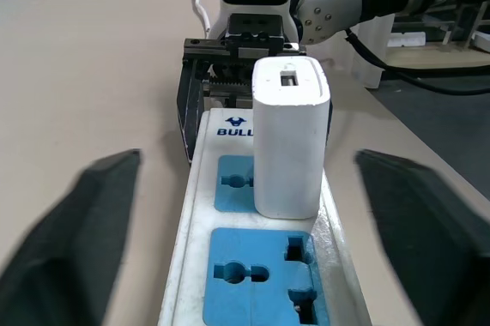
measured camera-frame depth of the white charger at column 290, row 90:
102 millimeters.
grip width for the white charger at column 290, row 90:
21 millimeters.
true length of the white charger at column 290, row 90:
56 millimeters.
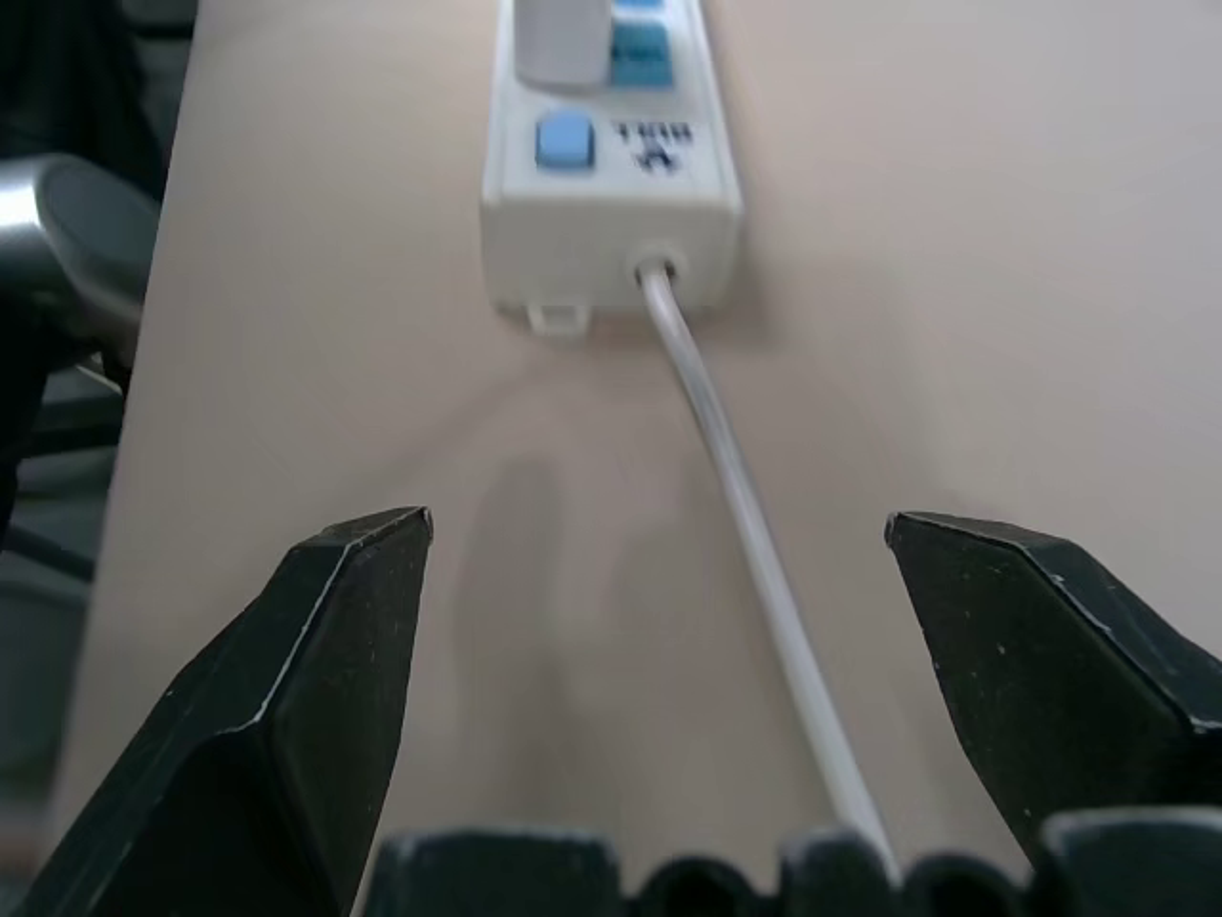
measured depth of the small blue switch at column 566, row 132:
164 millimeters.
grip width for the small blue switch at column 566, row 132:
12 millimeters.
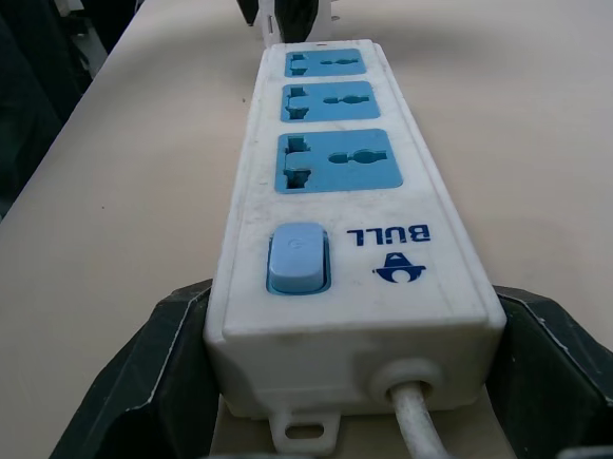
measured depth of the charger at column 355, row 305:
73 millimeters.
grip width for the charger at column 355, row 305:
54 millimeters.
